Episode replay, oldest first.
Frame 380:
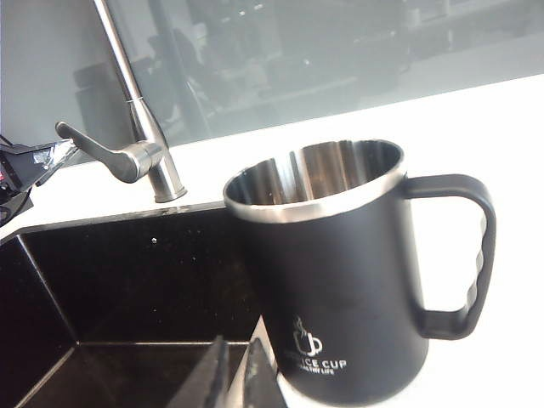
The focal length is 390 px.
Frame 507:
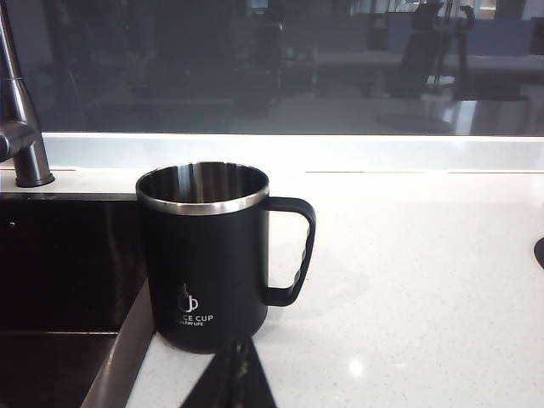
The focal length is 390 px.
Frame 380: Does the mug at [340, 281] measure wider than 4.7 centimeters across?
yes
